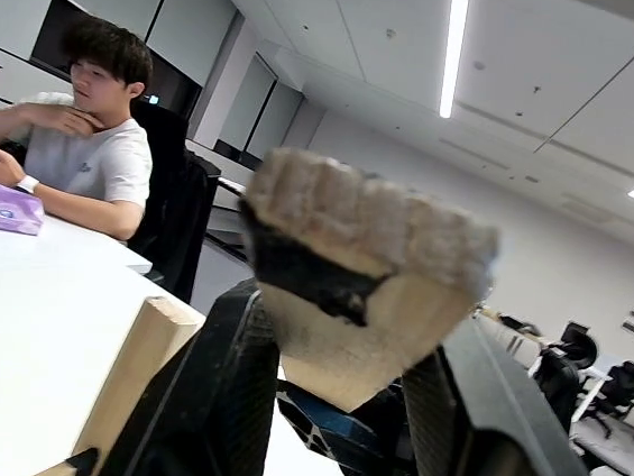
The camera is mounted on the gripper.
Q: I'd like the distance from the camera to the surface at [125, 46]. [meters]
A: Estimated at 0.940 meters.
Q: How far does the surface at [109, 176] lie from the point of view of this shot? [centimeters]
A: It's 95.4 centimeters away.
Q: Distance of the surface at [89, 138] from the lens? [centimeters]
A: Approximately 97.5 centimeters.
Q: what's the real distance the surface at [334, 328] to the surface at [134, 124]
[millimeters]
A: They're about 1158 millimeters apart.
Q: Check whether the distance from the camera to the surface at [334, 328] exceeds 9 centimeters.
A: no
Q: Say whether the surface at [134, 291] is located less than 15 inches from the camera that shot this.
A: no
